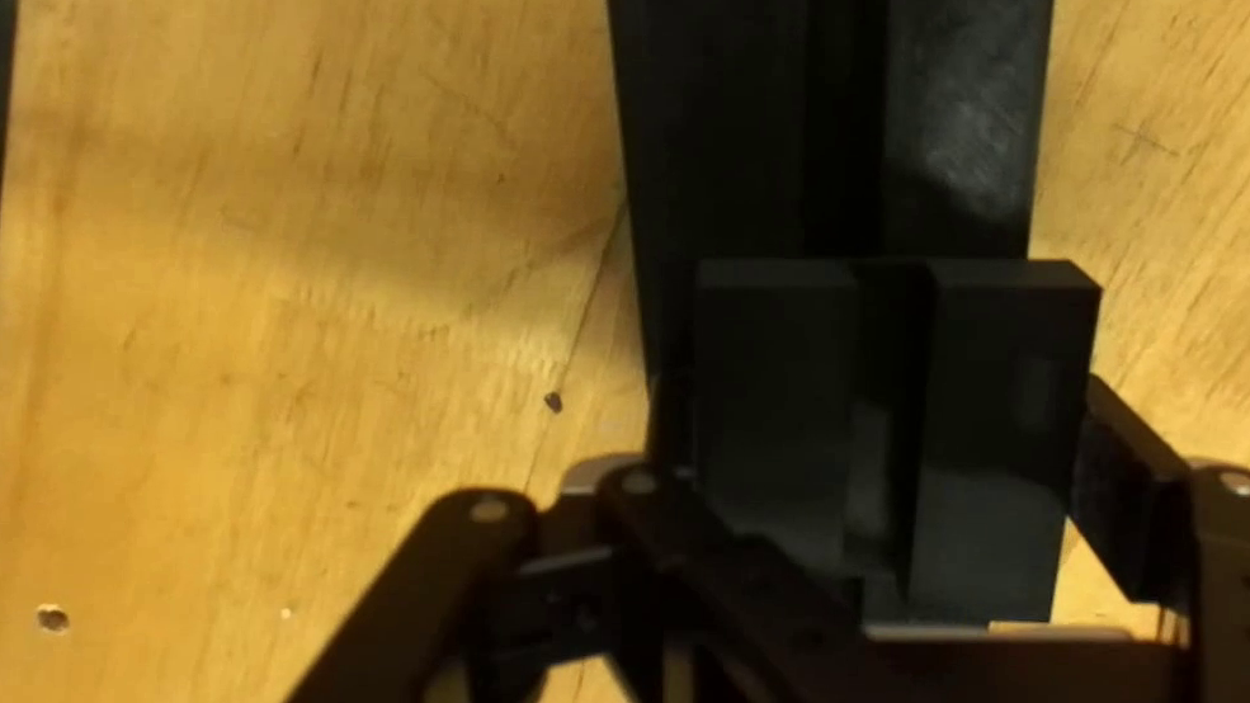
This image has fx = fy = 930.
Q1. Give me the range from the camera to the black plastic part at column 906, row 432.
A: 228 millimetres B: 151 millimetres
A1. B

